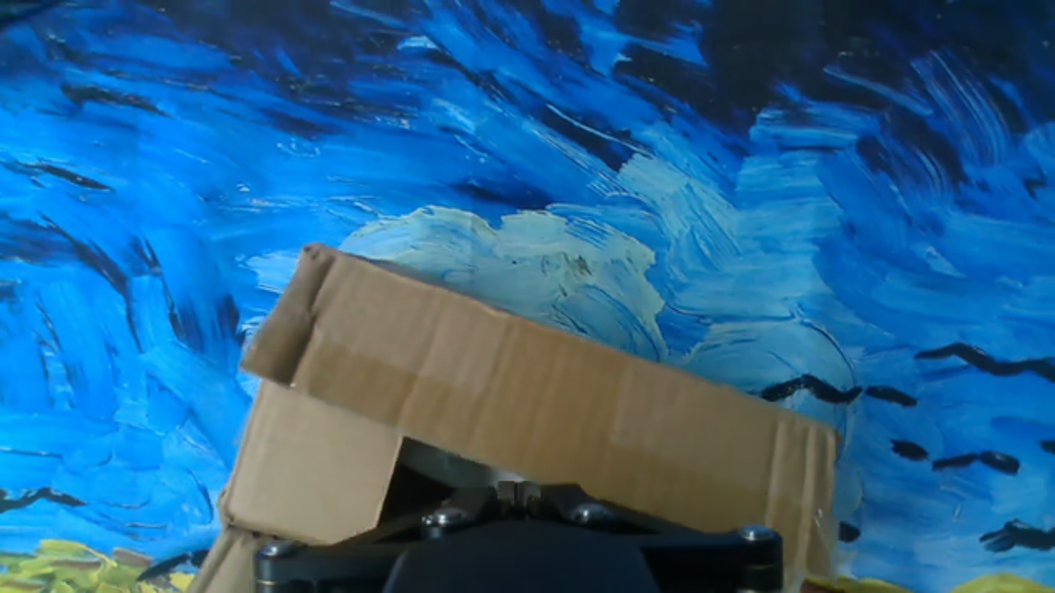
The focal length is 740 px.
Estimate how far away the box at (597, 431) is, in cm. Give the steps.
True size ≈ 20.7 cm
Opposite edges: (264, 387), (833, 463)
Apparent size = √((833 − 264)² + (463 − 387)²) = 574 px
Distance from the camera = focal length × true size / apparent size = 740 × 20.7 / 574 = 26.7 cm
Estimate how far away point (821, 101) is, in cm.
41.4
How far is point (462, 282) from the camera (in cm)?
41.5
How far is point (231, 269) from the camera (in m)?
0.415
